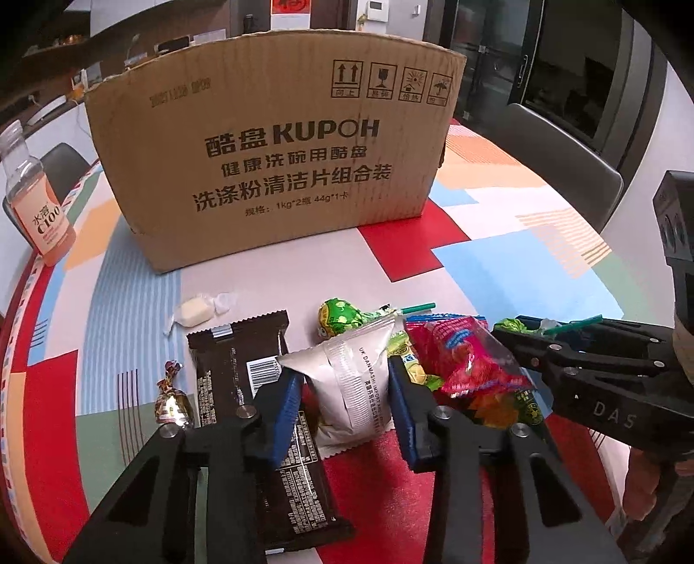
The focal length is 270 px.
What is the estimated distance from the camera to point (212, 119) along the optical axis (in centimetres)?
10.5

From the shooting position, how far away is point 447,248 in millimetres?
213

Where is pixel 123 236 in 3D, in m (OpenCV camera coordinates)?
(-0.232, -0.062, 0.206)

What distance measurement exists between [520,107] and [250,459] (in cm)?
79.9

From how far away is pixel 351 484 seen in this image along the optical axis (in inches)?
4.26

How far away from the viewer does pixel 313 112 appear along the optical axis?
0.124 m

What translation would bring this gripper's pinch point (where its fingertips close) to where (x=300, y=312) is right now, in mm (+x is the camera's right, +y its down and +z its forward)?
(-27, -24, 37)

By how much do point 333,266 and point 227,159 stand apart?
4.08 inches

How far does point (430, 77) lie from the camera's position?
11.9cm

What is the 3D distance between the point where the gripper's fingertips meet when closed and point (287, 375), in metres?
0.037

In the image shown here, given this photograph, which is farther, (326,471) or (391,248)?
(391,248)

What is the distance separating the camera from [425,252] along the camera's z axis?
0.681 feet

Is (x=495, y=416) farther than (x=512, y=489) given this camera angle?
Yes

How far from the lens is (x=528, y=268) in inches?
8.23

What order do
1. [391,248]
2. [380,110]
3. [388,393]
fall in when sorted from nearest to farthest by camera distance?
[388,393]
[380,110]
[391,248]

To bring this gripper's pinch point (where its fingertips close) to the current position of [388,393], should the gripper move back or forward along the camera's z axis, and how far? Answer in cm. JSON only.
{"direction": "back", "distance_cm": 2.3}

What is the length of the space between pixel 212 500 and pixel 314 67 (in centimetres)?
17.6

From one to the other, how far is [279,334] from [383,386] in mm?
65

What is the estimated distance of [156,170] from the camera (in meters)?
0.113

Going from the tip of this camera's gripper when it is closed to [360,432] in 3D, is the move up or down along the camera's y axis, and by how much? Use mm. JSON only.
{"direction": "down", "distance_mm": 25}

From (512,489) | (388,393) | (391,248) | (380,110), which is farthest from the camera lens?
(391,248)

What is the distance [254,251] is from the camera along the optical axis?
7.69 inches

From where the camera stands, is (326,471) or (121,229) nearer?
(326,471)

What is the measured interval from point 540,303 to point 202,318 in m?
0.261

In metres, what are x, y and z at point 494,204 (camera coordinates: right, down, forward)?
(0.181, -0.108, 0.270)

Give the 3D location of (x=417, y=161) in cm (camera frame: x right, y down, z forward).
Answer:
(5.5, -10.0, 17.6)

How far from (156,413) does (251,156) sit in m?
0.153
